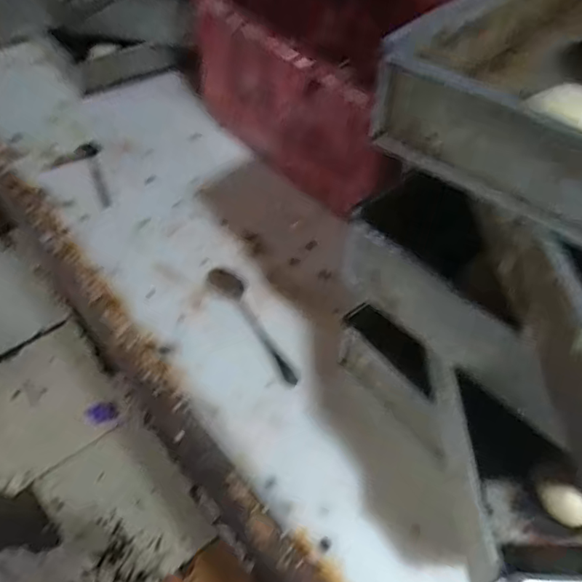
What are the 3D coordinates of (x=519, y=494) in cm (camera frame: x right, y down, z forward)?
(16.9, 15.1, 41.7)

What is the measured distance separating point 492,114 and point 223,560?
48.01 inches

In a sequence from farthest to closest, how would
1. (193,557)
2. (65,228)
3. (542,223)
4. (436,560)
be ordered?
1. (193,557)
2. (65,228)
3. (436,560)
4. (542,223)

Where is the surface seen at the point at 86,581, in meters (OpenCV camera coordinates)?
(-0.453, 0.643, 1.242)

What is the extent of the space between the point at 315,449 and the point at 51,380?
124.5 centimetres

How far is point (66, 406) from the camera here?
4.927 feet

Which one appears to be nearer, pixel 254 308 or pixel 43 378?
pixel 254 308

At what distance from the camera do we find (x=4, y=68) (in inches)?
32.00

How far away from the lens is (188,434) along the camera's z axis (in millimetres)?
528

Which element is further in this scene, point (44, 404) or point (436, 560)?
point (44, 404)

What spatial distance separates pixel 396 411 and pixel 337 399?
61 millimetres

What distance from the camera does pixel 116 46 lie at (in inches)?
33.84

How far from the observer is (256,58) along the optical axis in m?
0.660

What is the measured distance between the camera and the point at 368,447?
53.1 centimetres

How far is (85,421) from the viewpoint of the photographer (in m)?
1.477

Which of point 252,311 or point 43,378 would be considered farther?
point 43,378

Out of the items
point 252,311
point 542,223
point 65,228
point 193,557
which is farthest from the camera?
point 193,557

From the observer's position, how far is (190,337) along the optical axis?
580 millimetres

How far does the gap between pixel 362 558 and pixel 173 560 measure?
954 millimetres

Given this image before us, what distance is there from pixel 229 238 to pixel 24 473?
3.488 feet

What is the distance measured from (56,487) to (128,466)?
18.0 centimetres

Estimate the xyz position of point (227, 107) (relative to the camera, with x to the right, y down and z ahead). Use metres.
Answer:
(-0.090, -0.259, 0.791)

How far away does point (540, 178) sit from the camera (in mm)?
266
